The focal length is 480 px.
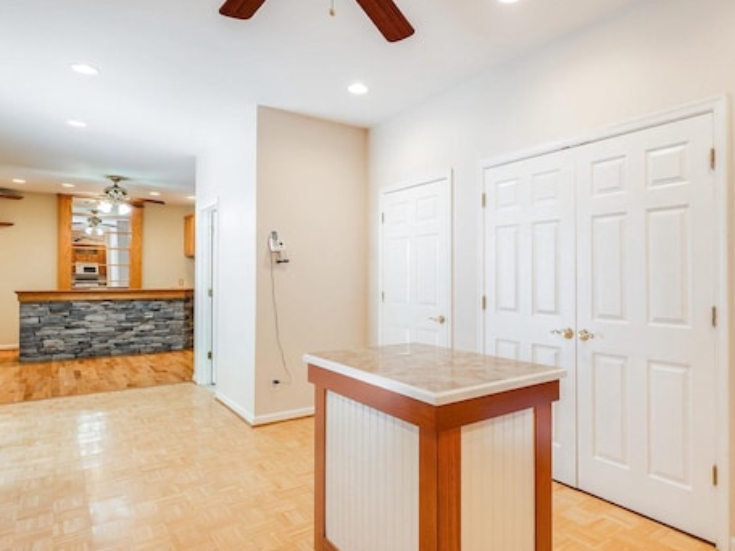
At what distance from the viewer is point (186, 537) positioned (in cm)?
247

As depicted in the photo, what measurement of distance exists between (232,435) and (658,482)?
3.11 m

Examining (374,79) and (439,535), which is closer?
(439,535)

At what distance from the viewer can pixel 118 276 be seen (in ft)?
31.9

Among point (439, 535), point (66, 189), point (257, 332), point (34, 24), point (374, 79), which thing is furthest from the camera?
point (66, 189)

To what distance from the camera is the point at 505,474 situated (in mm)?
1588

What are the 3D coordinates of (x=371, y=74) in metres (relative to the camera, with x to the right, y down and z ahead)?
(0.05, -1.48, 3.52)

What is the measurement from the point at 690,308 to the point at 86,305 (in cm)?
805

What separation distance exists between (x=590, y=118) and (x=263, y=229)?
9.16 ft

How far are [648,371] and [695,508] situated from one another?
0.67 metres

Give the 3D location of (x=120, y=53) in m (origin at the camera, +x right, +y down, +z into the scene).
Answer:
(-1.60, -1.46, 3.35)

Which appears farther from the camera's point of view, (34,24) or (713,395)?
(34,24)

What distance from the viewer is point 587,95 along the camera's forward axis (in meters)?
2.64

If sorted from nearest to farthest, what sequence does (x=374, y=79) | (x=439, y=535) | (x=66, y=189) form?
1. (x=439, y=535)
2. (x=374, y=79)
3. (x=66, y=189)

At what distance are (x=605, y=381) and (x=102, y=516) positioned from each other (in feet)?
9.30

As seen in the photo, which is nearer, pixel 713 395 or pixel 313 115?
pixel 713 395

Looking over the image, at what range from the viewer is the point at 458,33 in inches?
112

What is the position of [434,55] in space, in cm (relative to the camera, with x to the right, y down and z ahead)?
(46, -148, 316)

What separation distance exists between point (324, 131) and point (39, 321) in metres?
5.59

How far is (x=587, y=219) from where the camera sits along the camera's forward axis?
2616 millimetres

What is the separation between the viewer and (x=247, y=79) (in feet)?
12.1

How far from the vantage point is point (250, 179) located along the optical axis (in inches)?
173

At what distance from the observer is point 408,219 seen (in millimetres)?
4179
